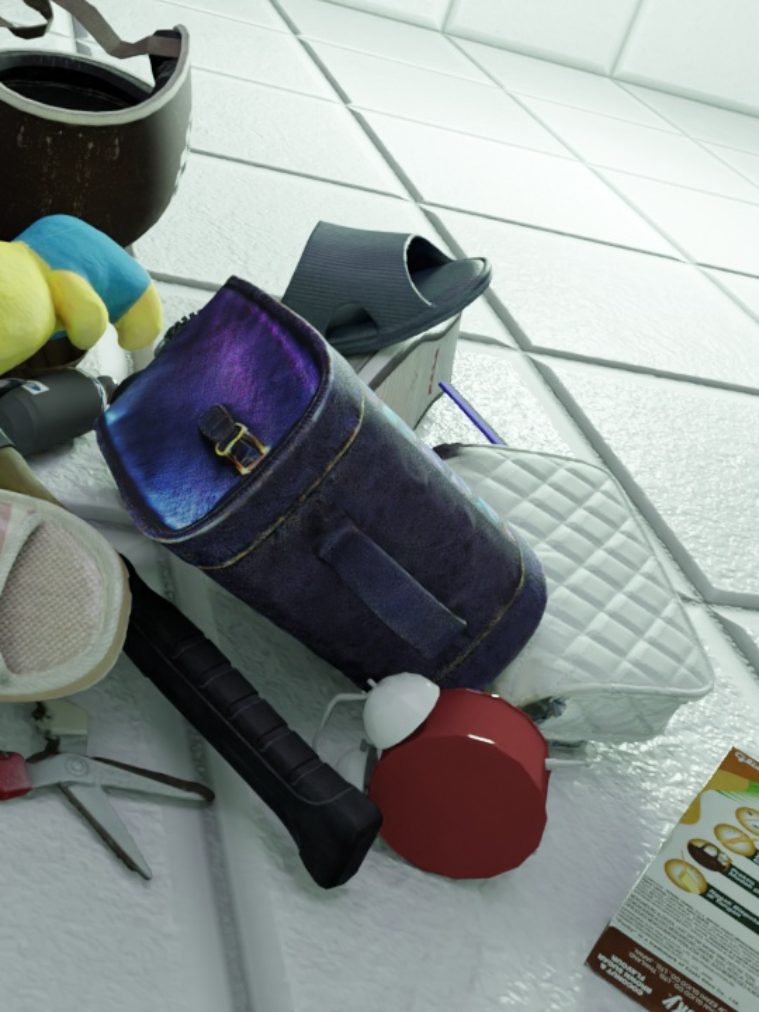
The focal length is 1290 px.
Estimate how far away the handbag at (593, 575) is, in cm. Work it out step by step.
Edge pixels: (549, 454), (616, 743)
Physical size parallel to the image plane ≈ 17.7 cm
Size in pixels = √((616 − 549)² + (743 − 454)²) = 297 px
Distance = focal length × physical size ÷ size in pixels = 1290 × 17.7 ÷ 297 = 76.9 cm
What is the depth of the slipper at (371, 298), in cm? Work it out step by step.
Edge pixels: (284, 289), (487, 289)
Physical size parallel to the image plane ≈ 14.8 cm
Size in pixels = 487 − 284 = 203 px
Distance = focal length × physical size ÷ size in pixels = 1290 × 14.8 ÷ 203 = 94.0 cm
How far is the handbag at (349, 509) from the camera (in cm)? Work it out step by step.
Edge pixels: (156, 350), (490, 687)
Physical size parallel to the image plane ≈ 24.7 cm
Size in pixels = √((490 − 156)² + (687 − 350)²) = 474 px
Distance = focal length × physical size ÷ size in pixels = 1290 × 24.7 ÷ 474 = 67.2 cm
